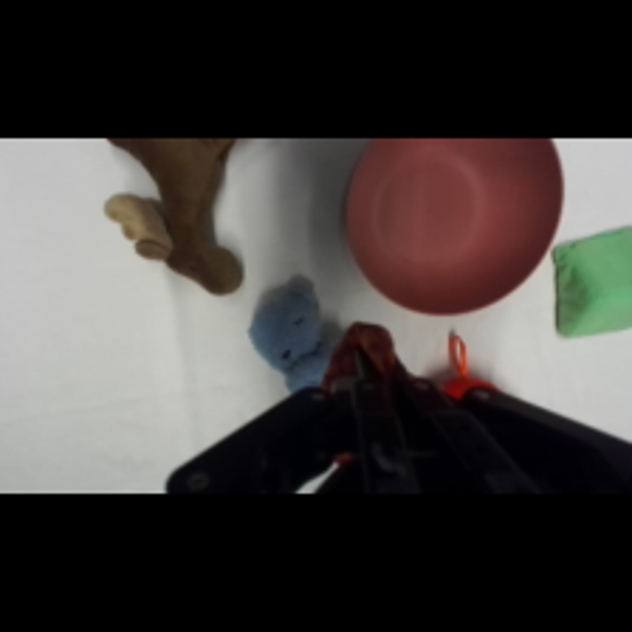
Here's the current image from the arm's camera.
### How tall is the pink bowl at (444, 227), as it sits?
around 52 mm

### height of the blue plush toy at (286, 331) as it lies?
around 67 mm

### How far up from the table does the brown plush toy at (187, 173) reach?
around 60 mm

